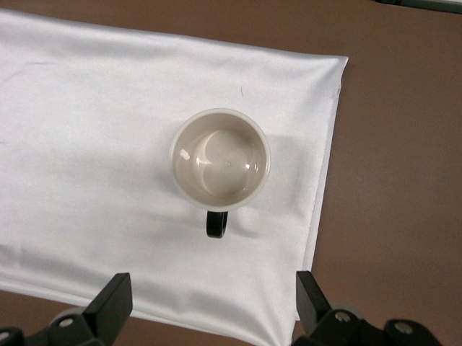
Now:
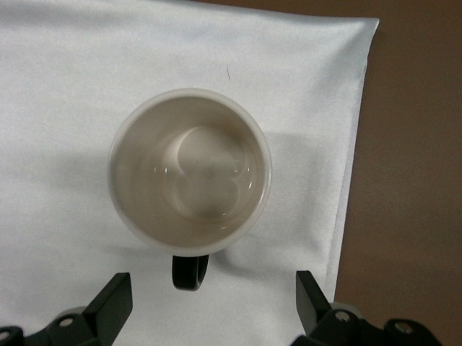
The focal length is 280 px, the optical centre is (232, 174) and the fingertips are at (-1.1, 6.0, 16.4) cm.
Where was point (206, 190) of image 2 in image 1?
[225, 175]
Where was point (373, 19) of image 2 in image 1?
[344, 57]
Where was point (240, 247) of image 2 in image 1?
[248, 216]
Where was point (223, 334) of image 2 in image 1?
[236, 277]
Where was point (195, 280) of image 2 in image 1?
[221, 231]
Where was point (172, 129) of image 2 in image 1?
[203, 132]
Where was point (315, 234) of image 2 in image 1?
[300, 206]
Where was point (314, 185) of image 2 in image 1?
[301, 172]
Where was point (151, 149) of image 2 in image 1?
[189, 145]
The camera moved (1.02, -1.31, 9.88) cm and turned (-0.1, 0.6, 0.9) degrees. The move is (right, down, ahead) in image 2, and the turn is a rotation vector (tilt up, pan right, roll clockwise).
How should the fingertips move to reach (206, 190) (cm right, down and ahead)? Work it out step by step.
Same point in image 1: (225, 175)
Lens distortion: small
Corrected for the turn = (225, 175) rotated by (0.1, -0.6, -0.9) degrees = (222, 175)
Parallax in x = 222 - 206 = 16 px
Pixels from centre = 222 - 232 = -10 px
Depth = (focal length * move right - pixels from centre * move ahead) / parallax = (280 * 1.02 - (-10) * 9.88) / 16 = (285.6 - (-98.8)) / 16 = 384.4 / 16 = 24.0 cm
Right of the camera = (x - centre x) * depth / focal length = (206 - 232) * 24.0 / 280 = -2.2 cm
Down from the camera = (y - centre y) * depth / focal length = (190 - 174) * 24.0 / 280 = 1.4 cm
Offset = (right, down, depth) - fingertips = (-2.2, 1.4, 24.0) - (-1.1, 6.0, 16.4) = (-1.1, -4.6, 7.6) cm
Is that point where the fingertips would close? no
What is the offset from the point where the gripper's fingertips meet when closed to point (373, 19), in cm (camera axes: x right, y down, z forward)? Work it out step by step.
Same point in image 1: (344, 57)
Lens distortion: small
Corrected for the turn = (344, 57) rotated by (0.1, -0.6, -0.9) degrees = (339, 55)
Parallax in y = 55 - 19 = 36 px
Pixels from centre = 55 - 174 = -119 px
Depth = (focal length * move down - pixels from centre * move ahead) / parallax = (280 * (-1.31) - (-119) * 9.88) / 36 = (-366.8 - (-1175.72)) / 36 = 808.92 / 36 = 22.5 cm
Right of the camera = (x - centre x) * depth / focal length = (373 - 232) * 22.5 / 280 = 11.3 cm
Down from the camera = (y - centre y) * depth / focal length = (19 - 174) * 22.5 / 280 = -12.5 cm
Offset = (right, down, depth) - fingertips = (11.3, -12.5, 22.5) - (-1.1, 6.0, 16.4) = (12.4, -18.5, 6.1) cm
Is that point where the fingertips would close? no
